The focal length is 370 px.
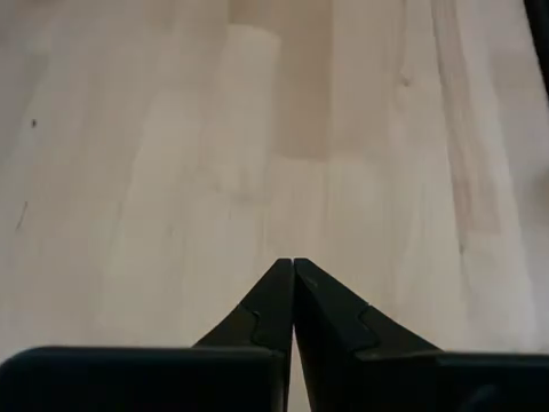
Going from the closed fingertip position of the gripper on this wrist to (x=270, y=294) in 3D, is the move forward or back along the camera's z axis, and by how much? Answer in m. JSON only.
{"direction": "back", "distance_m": 0.030}

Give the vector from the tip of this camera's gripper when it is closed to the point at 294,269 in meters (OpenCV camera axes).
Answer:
(0.001, -0.004, -0.013)

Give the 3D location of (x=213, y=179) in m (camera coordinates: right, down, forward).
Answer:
(-0.045, -0.020, 0.269)

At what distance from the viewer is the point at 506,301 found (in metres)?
0.254

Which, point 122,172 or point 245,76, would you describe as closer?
point 122,172

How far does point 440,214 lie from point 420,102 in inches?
3.99

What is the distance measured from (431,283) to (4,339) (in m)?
0.274

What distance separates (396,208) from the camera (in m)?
0.274

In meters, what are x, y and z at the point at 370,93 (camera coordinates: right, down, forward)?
(0.079, -0.094, 0.314)

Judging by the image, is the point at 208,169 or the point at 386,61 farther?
the point at 386,61

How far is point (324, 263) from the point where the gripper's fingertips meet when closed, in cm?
14.6

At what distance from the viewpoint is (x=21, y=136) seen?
268mm

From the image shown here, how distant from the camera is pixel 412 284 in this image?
25.2cm

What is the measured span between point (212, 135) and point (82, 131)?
0.323 ft

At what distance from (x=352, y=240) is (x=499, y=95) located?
195 mm

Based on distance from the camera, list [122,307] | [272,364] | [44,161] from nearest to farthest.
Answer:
[272,364] → [122,307] → [44,161]

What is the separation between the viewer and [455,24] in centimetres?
35.8

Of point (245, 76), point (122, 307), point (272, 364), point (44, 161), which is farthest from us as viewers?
point (245, 76)

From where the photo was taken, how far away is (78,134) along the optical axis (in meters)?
0.274

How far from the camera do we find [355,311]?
0.237 feet

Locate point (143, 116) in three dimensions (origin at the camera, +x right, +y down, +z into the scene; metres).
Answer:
(-0.103, -0.070, 0.285)

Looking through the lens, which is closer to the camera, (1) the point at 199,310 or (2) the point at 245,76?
(1) the point at 199,310

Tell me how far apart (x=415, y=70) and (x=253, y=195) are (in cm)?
18.8

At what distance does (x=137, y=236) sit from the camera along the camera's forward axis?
0.247m

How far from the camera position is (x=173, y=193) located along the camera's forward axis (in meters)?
0.261

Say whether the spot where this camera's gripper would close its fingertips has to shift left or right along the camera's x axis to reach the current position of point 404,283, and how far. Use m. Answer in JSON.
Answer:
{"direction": "right", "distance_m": 0.082}

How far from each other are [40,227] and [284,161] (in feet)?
0.579
